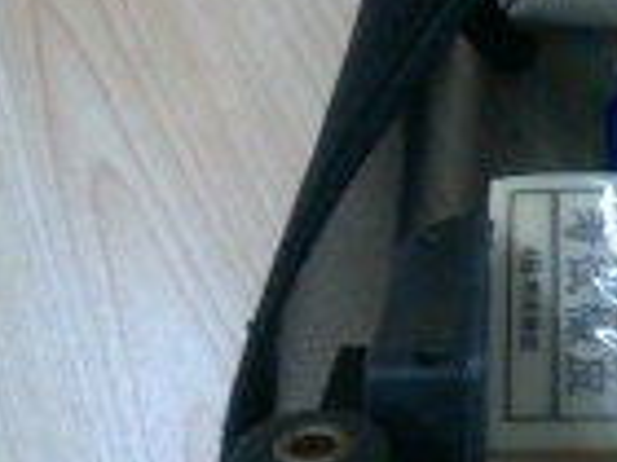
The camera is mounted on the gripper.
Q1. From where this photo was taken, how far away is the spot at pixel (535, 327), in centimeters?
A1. Estimated at 9.9 centimeters.

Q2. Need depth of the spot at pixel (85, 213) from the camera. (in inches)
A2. Roughly 8.6 inches from the viewpoint.

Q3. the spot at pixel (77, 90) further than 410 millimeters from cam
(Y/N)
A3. N.

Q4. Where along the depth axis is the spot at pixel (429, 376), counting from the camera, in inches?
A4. 2.9 inches from the camera.

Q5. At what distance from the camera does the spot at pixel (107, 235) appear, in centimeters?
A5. About 21.5 centimeters.

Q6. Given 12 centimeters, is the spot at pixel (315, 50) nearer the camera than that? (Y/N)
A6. N.

